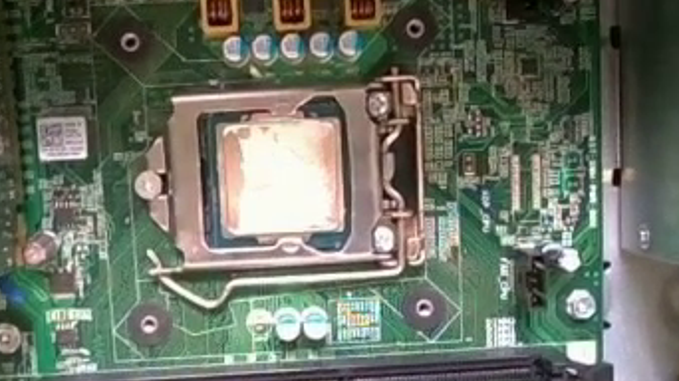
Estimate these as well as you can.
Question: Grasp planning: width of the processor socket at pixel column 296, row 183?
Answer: ~0.051 m

